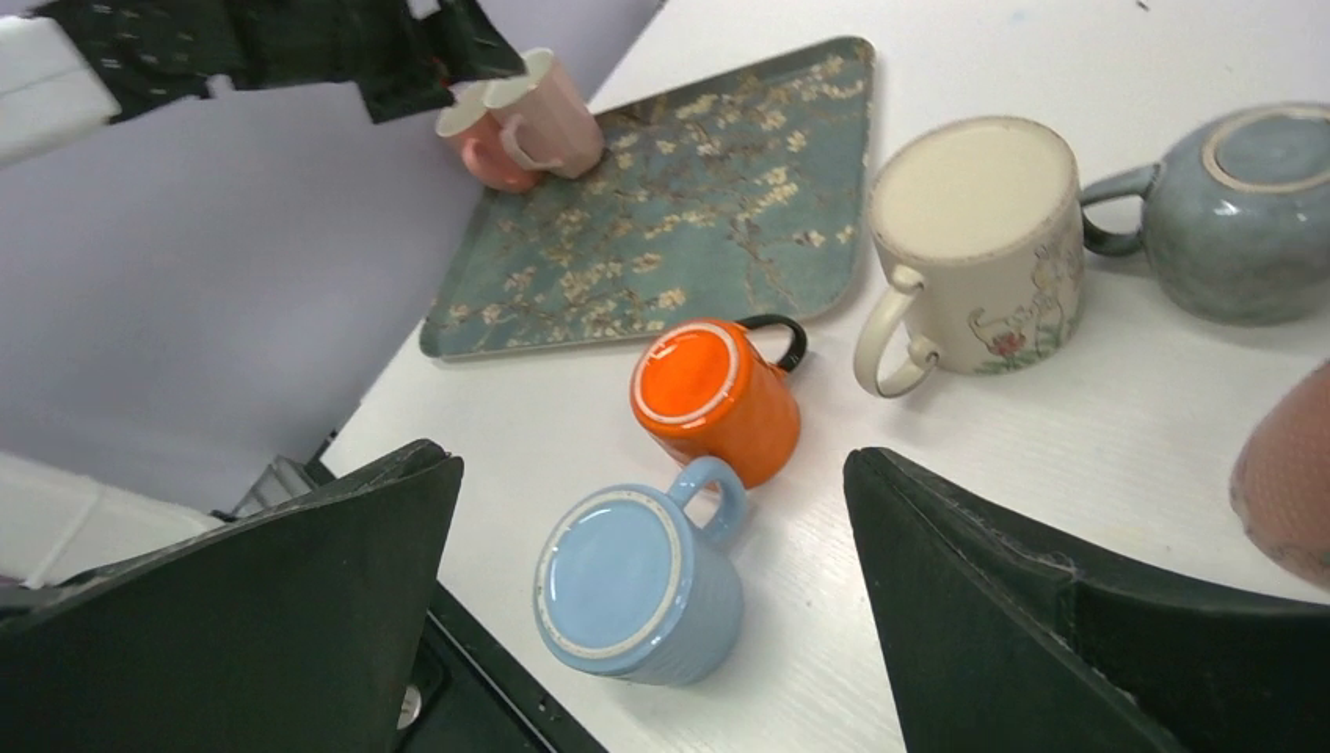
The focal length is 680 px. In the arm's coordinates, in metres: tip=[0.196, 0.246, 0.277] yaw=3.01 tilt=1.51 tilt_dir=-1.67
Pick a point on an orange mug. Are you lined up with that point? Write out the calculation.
Orange mug: at (712, 400)
Where the gripper would land if lowered straight down: (910, 683)
Gap right in the image: about -0.063 m
Gap up in the image: about 0.141 m
Image right, in the arm's axes = (cos(yaw), sin(yaw)) = (cos(3.01), sin(3.01)) = (-0.991, 0.131)
Image up, in the arm's axes = (-sin(yaw), cos(yaw)) = (-0.131, -0.991)
Move = gap right * image right + gap up * image up = -0.063 * (-0.991, 0.131) + 0.141 * (-0.131, -0.991) = (0.044, -0.148) m
New position = tip + move = (0.196, 0.246) + (0.044, -0.148) = (0.240, 0.098) m
Length of the move = sqrt(0.044^2 + (-0.148)^2) = 0.154 m
Lined up (within 0.02 m)? 0.154 >= 0.02, so no
